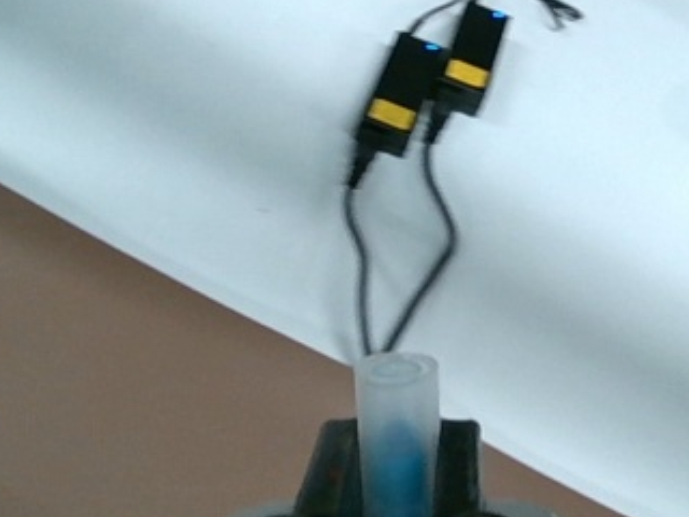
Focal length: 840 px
**What's the depth to point 504,214?**
63.9 cm.

**What's the depth to the blue marker at 399,494?**
15.1 cm.

**What's the depth to point 147,39?**
66.3 cm.

**What's the depth to point 442,218?**
62.7 cm.

**What's the depth to point 352,457?**
15.2 cm.

**What's the depth to point 20,132?**
60.6 cm.

**How much distance separates the camera from point 336,175?**
63.1 cm.

**So how far away from us is point 408,341 in this picture?**
57.7 cm.

